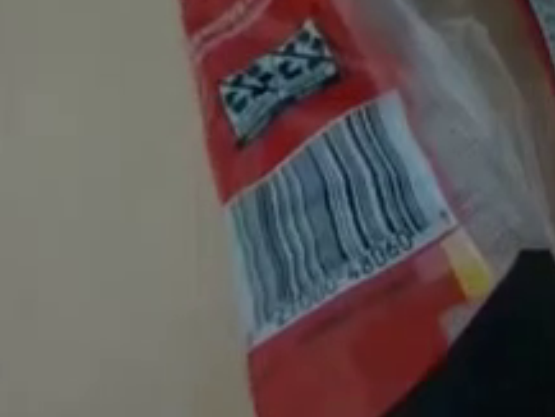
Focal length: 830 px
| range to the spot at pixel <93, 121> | 7 in |
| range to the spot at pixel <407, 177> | 5 in |
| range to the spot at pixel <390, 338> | 4 in |
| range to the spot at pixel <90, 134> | 7 in |
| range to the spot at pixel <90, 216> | 7 in |
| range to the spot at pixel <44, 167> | 7 in |
